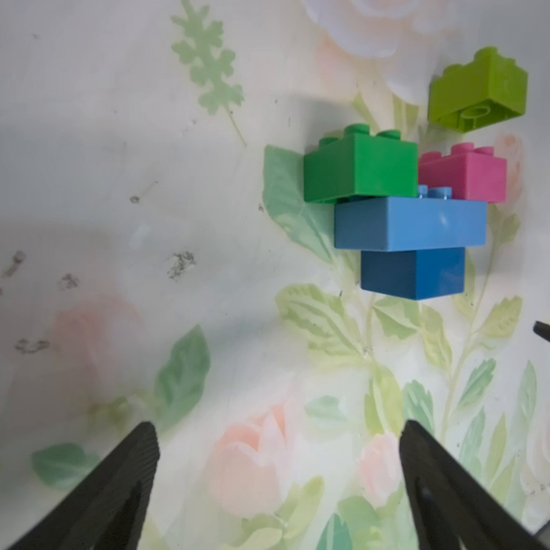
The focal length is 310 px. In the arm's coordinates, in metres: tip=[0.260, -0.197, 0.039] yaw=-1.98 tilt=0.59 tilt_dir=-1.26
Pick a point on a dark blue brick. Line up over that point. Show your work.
Dark blue brick: at (413, 275)
Going straight down, the gripper lands at: (243, 390)
Gap right in the image: about 0.069 m
Gap up in the image: about 0.043 m
Image right, in the arm's axes = (cos(yaw), sin(yaw)) = (cos(-1.98), sin(-1.98)) = (-0.398, -0.917)
Image up, in the arm's axes = (-sin(yaw), cos(yaw)) = (0.917, -0.398)
Move = gap right * image right + gap up * image up = 0.069 * (-0.398, -0.917) + 0.043 * (0.917, -0.398) = (0.012, -0.080) m
New position = tip + move = (0.260, -0.197) + (0.012, -0.080) = (0.272, -0.277) m
Length of the move = sqrt(0.012^2 + (-0.080)^2) = 0.081 m
Lined up already (within 0.02 m)? 0.081 >= 0.02, so no
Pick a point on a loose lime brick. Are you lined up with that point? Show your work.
Loose lime brick: at (476, 91)
Going straight down, the gripper lands at: (243, 390)
Gap right in the image: about 0.112 m
Gap up in the image: about 0.122 m
Image right, in the arm's axes = (cos(yaw), sin(yaw)) = (cos(-1.98), sin(-1.98)) = (-0.398, -0.917)
Image up, in the arm's axes = (-sin(yaw), cos(yaw)) = (0.917, -0.398)
Move = gap right * image right + gap up * image up = 0.112 * (-0.398, -0.917) + 0.122 * (0.917, -0.398) = (0.067, -0.151) m
New position = tip + move = (0.260, -0.197) + (0.067, -0.151) = (0.327, -0.348) m
Length of the move = sqrt(0.067^2 + (-0.151)^2) = 0.165 m
Lined up (within 0.02 m)? 0.165 >= 0.02, so no
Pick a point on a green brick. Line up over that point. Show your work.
Green brick: at (361, 170)
Going straight down, the gripper lands at: (243, 390)
Gap right in the image: about 0.035 m
Gap up in the image: about 0.080 m
Image right, in the arm's axes = (cos(yaw), sin(yaw)) = (cos(-1.98), sin(-1.98)) = (-0.398, -0.917)
Image up, in the arm's axes = (-sin(yaw), cos(yaw)) = (0.917, -0.398)
Move = gap right * image right + gap up * image up = 0.035 * (-0.398, -0.917) + 0.080 * (0.917, -0.398) = (0.059, -0.064) m
New position = tip + move = (0.260, -0.197) + (0.059, -0.064) = (0.319, -0.261) m
Length of the move = sqrt(0.059^2 + (-0.064)^2) = 0.087 m
Lined up already (within 0.02 m)? 0.087 >= 0.02, so no
